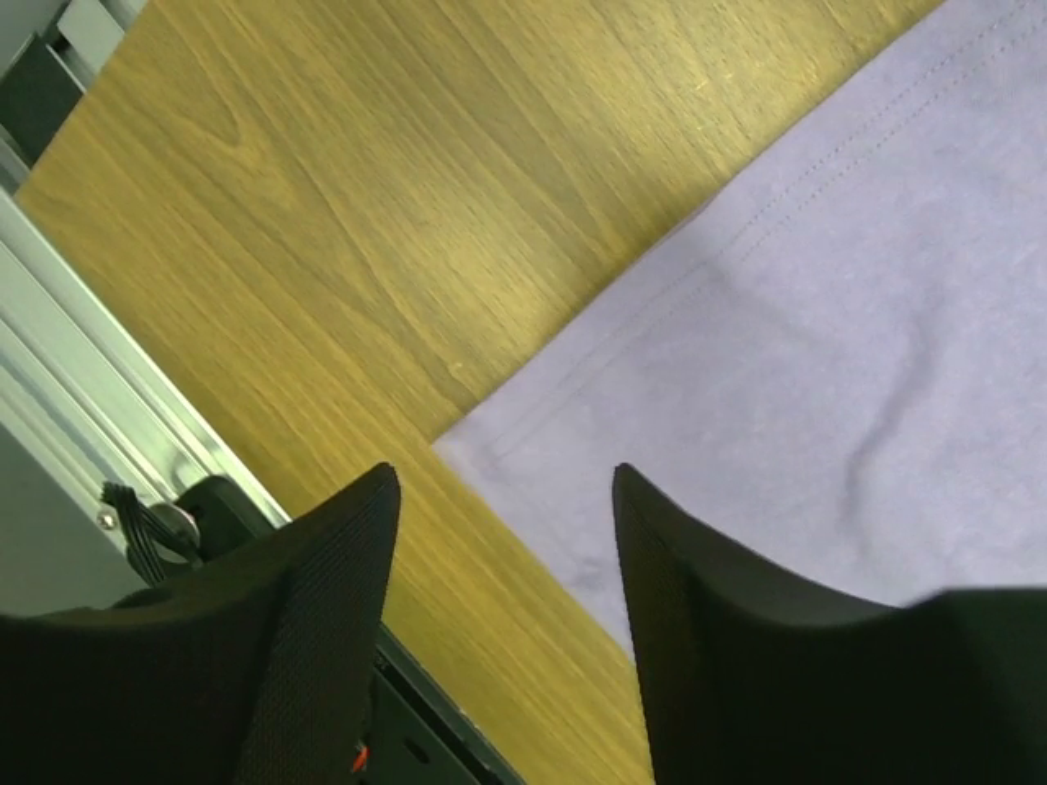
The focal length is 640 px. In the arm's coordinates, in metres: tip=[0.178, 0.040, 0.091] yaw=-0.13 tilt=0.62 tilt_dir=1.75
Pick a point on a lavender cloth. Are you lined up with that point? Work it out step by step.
Lavender cloth: at (820, 363)
Going straight down, the gripper lands at: (560, 378)
Gap right in the picture ≈ 0.084 m
Gap up in the picture ≈ 0.010 m
Picture right, in the arm's axes = (cos(yaw), sin(yaw)) = (cos(-0.13), sin(-0.13)) = (0.992, -0.130)
Picture up, in the arm's axes = (-sin(yaw), cos(yaw)) = (0.130, 0.992)
Move = gap right × picture right + gap up × picture up = 0.084 × (0.992, -0.130) + 0.010 × (0.130, 0.992) = (0.085, -0.001) m
Target = tip + move = (0.178, 0.040) + (0.085, -0.001) = (0.263, 0.039) m
Distance to move = √(0.085² + (-0.001)²) = 0.085 m
Lined up (within 0.02 m)? 0.085 ≥ 0.02, so no
